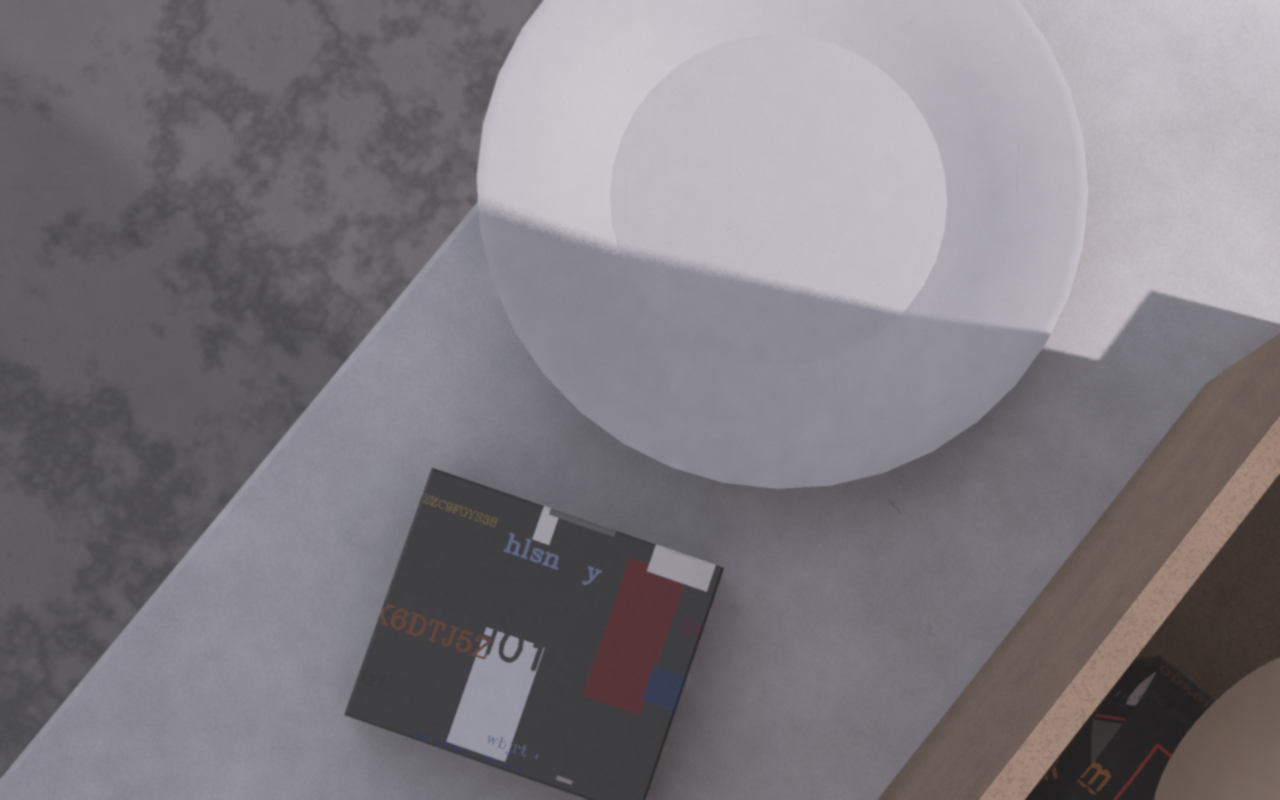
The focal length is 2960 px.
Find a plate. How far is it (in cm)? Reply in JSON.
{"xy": [782, 222], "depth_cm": 83.2}
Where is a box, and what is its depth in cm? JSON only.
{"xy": [534, 641], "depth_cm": 79.1}
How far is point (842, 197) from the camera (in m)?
0.834
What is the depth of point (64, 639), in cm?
156.1
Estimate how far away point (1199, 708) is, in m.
0.765
